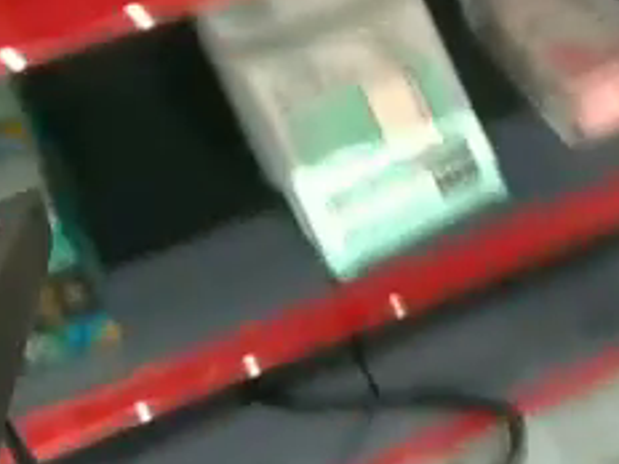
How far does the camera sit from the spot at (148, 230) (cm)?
76.3 cm
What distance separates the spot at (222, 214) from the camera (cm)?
77.0 cm
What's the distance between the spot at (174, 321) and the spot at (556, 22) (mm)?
431 mm
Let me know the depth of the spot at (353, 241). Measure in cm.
71.2 cm
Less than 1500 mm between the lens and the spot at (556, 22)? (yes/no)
yes
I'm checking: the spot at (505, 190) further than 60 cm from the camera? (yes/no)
yes
